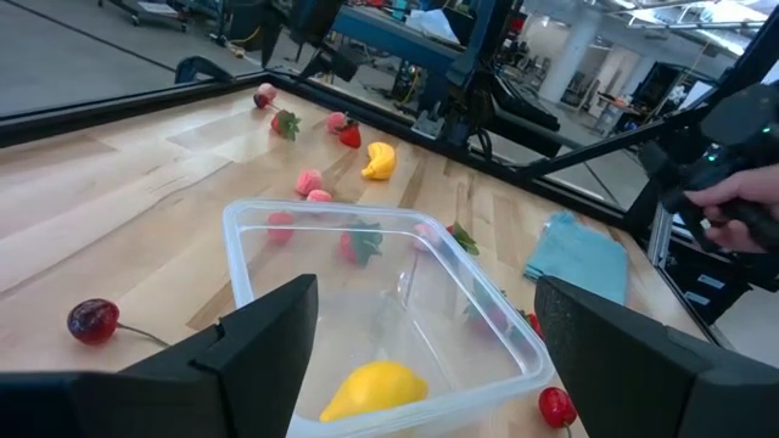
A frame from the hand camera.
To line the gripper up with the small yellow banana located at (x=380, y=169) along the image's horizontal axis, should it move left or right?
left
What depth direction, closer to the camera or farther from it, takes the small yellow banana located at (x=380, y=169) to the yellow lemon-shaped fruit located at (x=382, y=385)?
closer
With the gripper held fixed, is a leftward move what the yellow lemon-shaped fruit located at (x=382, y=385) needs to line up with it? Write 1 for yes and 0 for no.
0
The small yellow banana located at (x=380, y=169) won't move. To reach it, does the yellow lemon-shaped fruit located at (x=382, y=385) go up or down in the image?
up
